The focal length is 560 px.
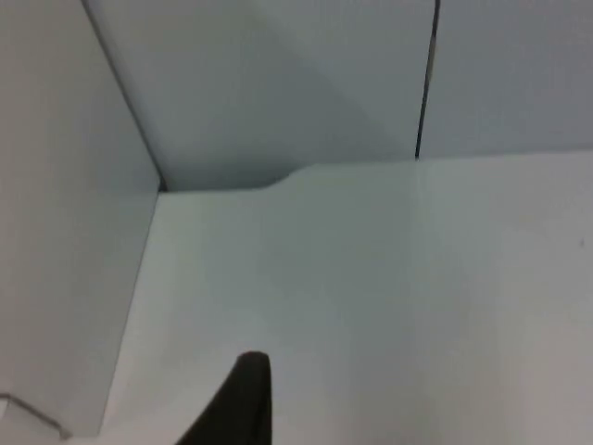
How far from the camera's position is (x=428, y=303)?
467 mm

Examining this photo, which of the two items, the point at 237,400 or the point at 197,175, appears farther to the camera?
the point at 197,175

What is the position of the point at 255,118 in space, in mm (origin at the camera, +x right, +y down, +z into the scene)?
(-37, -110, 513)

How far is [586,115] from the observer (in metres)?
0.517

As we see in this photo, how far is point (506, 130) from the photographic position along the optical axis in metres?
0.531

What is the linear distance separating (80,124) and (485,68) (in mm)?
324

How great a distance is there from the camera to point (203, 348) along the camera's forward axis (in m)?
0.461

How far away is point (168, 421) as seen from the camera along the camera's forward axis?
428mm

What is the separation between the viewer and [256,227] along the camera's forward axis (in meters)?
0.530

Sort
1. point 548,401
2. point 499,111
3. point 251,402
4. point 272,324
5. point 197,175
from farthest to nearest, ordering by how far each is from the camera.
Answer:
point 197,175 → point 499,111 → point 272,324 → point 548,401 → point 251,402

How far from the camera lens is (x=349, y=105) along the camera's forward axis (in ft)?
1.648

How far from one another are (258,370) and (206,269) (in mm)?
409

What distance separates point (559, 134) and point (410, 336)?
0.251 metres

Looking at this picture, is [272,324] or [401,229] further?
[401,229]

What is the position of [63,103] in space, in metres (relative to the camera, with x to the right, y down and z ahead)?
(-0.156, -0.091, 0.383)

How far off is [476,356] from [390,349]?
6.5cm

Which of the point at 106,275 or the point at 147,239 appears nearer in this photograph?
the point at 106,275

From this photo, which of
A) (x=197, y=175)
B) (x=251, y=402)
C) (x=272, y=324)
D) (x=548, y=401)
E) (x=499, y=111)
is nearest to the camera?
(x=251, y=402)

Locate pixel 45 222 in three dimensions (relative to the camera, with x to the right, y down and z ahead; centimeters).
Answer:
(-15.7, -1.0, 35.8)

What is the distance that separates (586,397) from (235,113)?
0.361 meters

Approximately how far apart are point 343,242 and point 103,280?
0.207 m

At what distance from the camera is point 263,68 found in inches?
18.41

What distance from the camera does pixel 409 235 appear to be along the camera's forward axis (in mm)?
510
